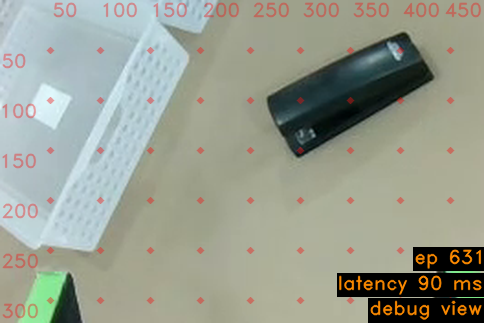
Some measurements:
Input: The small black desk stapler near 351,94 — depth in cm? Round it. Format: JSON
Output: {"answer_cm": 46}
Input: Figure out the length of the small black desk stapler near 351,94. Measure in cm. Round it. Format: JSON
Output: {"answer_cm": 11}
